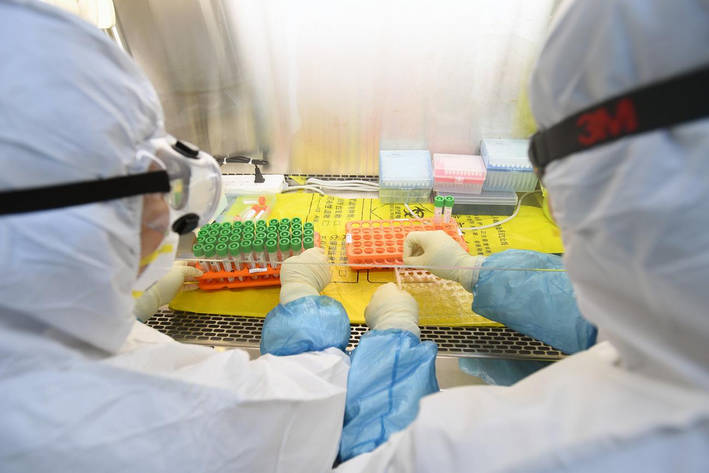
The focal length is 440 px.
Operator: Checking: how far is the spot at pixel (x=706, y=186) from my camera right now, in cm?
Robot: About 36.8cm.
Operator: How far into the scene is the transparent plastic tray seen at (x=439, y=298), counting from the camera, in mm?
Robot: About 926mm.
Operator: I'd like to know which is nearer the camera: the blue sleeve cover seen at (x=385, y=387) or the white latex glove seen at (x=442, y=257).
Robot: The blue sleeve cover.
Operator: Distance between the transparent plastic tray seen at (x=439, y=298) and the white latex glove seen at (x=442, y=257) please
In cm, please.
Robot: About 9.1cm.
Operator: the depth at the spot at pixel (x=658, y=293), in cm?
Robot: About 39.8cm.
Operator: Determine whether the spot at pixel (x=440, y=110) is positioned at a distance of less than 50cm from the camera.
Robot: No.
